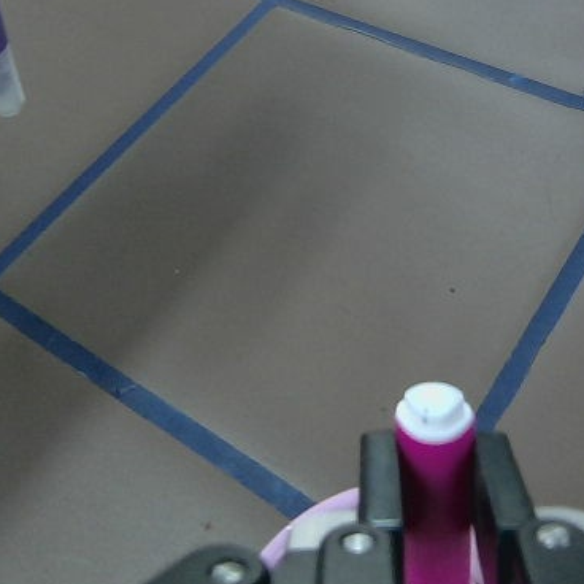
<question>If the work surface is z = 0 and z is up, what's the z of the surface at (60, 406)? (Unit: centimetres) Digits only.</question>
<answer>0.0</answer>
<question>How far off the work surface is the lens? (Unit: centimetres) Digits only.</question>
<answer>28.7</answer>
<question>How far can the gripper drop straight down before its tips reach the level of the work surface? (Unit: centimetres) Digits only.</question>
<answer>12.2</answer>
